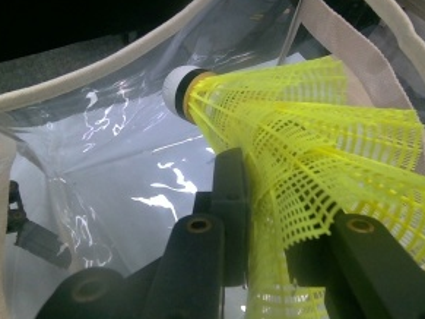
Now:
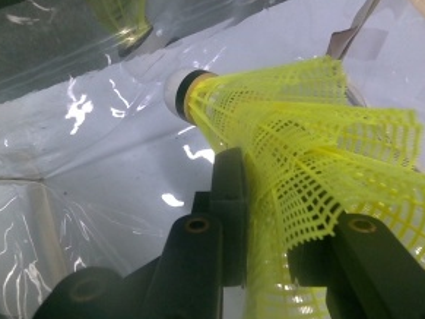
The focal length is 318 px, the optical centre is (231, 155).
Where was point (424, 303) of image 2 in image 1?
on the gripper
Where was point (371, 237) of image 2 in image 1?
on the gripper
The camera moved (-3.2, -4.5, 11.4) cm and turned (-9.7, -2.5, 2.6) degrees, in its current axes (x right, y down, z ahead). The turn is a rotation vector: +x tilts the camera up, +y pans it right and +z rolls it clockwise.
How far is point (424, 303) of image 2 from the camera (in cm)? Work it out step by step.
Match in image 1: it moves with the camera, so can't triangulate
Depth ≈ 5.3 cm
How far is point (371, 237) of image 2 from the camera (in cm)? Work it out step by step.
Match in image 1: it moves with the camera, so can't triangulate
Depth ≈ 7.2 cm
